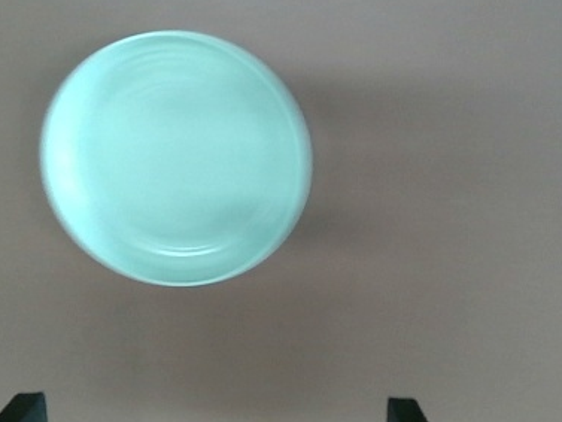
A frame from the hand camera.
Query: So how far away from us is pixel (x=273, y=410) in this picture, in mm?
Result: 533
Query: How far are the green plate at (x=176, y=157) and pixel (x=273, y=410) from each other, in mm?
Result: 252
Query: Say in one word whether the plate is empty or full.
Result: Empty
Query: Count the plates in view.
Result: One plate
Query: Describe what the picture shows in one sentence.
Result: A round, pale turquoise plate sits on a plain greyish-brown surface, with two dark gripper tips showing at the bottom edge.
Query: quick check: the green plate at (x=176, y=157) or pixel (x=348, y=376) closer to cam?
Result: green plate at (x=176, y=157)
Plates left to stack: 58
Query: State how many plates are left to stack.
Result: 58 plates
